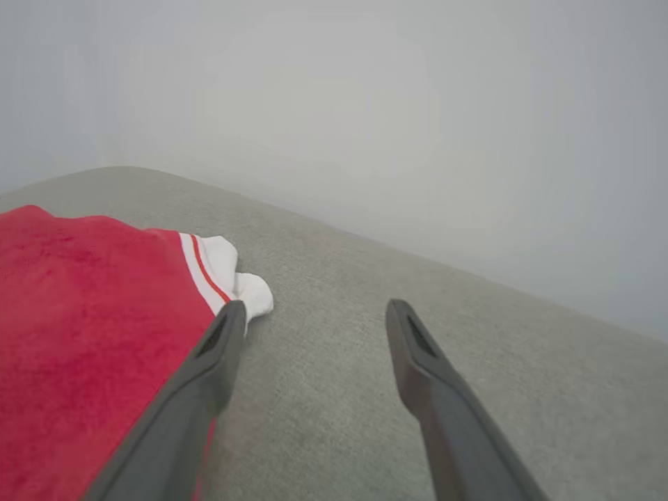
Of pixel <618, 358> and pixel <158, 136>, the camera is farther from pixel <158, 136>.
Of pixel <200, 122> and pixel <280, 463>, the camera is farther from pixel <200, 122>.
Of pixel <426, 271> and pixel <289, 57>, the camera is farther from pixel <289, 57>.
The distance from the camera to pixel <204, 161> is 656 mm.
